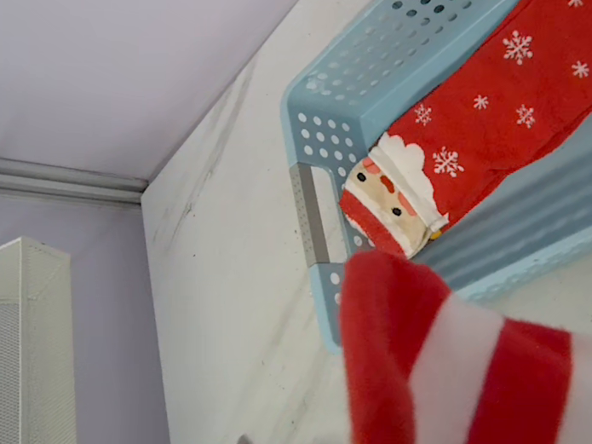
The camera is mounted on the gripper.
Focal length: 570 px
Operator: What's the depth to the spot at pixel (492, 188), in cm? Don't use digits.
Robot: Thirty-nine centimetres
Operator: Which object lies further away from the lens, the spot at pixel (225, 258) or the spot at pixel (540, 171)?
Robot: The spot at pixel (225, 258)
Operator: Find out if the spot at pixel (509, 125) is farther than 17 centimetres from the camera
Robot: Yes
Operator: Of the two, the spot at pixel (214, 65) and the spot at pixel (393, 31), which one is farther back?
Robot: The spot at pixel (214, 65)
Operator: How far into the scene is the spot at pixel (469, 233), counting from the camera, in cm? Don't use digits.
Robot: Forty-one centimetres
